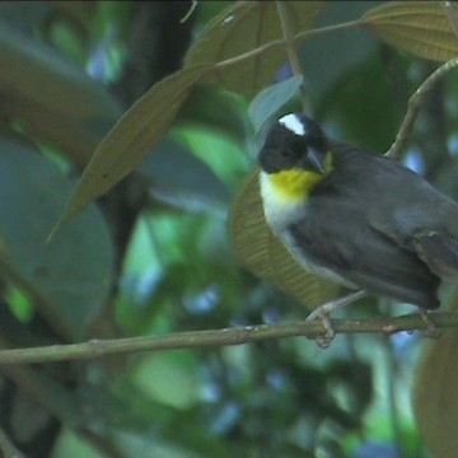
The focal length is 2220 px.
Along the viewing direction, how far away is the dried leaf at pixel (131, 139)? Round it.
96 centimeters.
